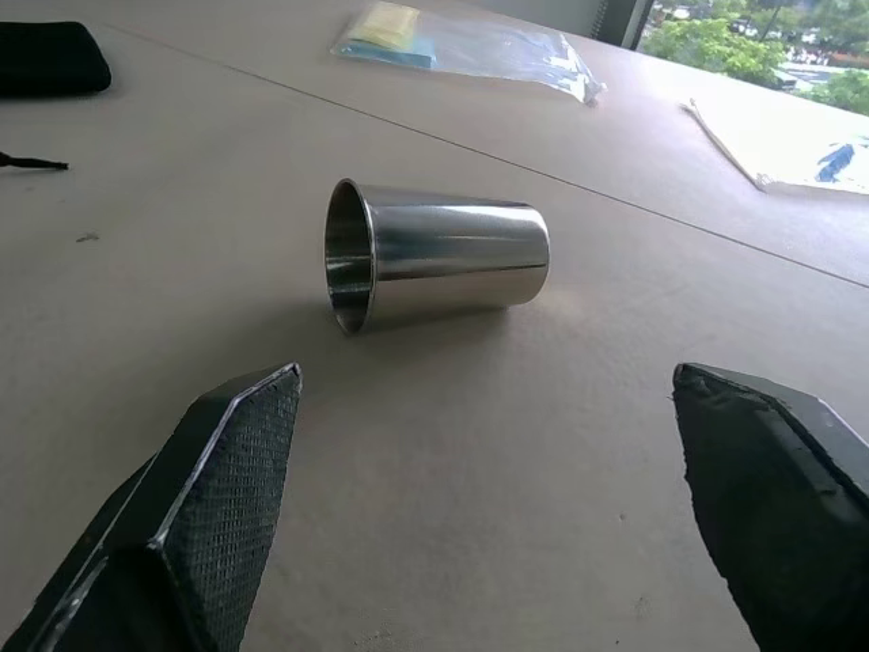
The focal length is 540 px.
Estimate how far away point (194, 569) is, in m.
0.061
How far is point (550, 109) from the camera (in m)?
0.421
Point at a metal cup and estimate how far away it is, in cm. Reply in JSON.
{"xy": [412, 254], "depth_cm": 18.5}
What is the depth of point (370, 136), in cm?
32.8
